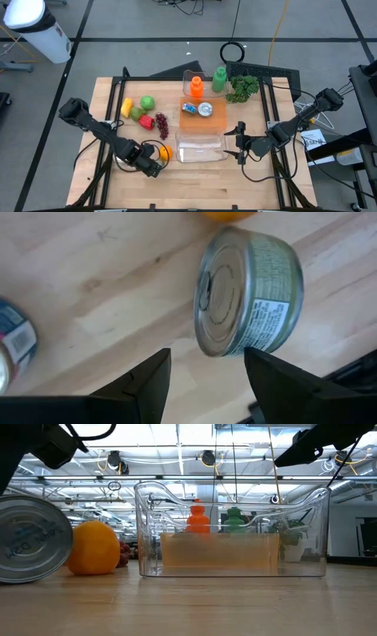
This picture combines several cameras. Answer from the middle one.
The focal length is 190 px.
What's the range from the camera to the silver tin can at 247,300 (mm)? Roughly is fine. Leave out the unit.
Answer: 100
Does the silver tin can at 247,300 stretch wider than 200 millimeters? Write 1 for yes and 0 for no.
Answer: 0
